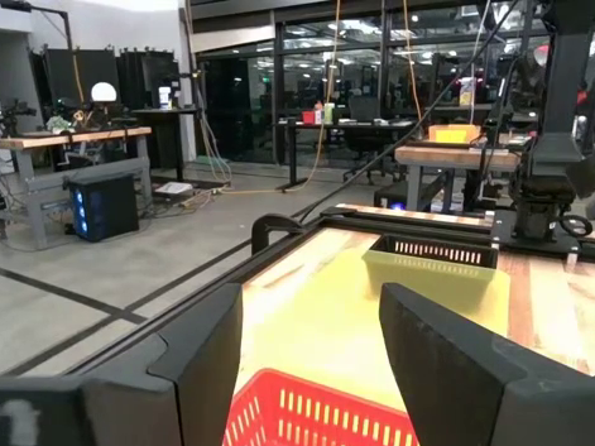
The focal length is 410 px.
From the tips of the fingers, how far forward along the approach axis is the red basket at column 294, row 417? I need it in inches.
5.1 inches.
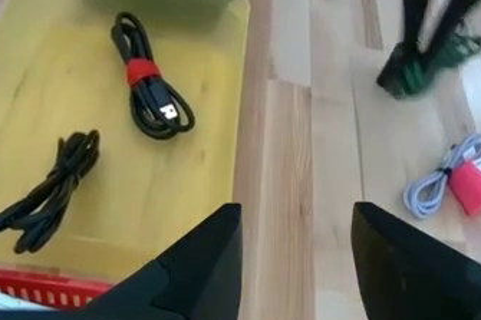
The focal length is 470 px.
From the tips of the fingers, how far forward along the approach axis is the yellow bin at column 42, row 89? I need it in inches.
11.1 inches.
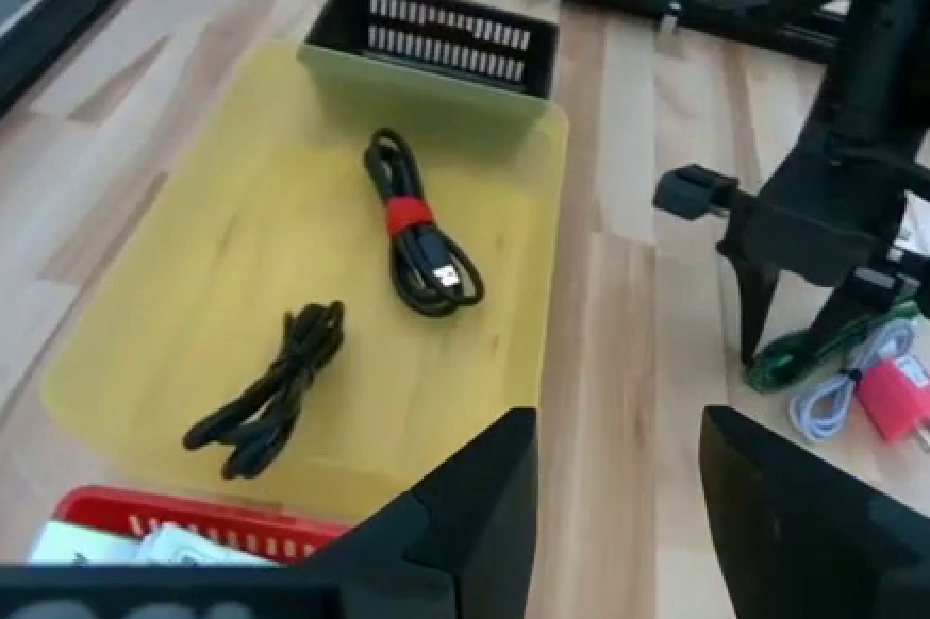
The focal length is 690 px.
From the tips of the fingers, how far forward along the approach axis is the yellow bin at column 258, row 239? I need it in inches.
11.2 inches.
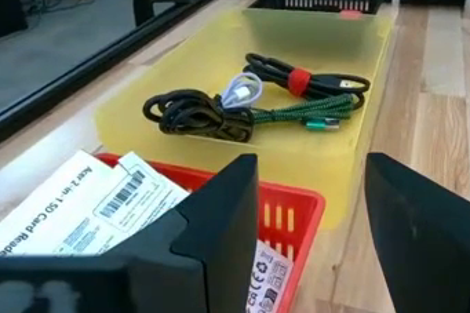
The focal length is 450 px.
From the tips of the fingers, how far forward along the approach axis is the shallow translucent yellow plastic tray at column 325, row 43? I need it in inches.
15.2 inches.
